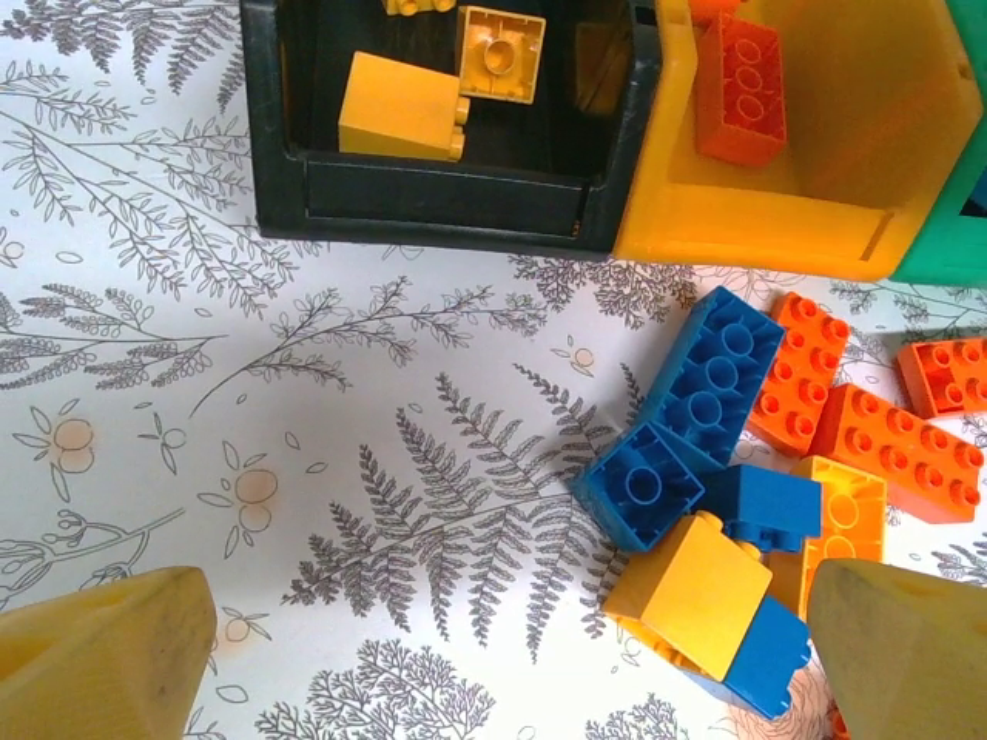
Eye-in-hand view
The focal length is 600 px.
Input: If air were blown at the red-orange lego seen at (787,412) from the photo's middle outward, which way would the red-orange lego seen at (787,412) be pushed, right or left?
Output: right
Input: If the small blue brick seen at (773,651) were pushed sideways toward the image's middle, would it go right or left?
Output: left
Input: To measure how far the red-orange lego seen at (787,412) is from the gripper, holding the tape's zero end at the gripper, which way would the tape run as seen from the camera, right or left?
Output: right
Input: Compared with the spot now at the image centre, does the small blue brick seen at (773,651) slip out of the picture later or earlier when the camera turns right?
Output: later
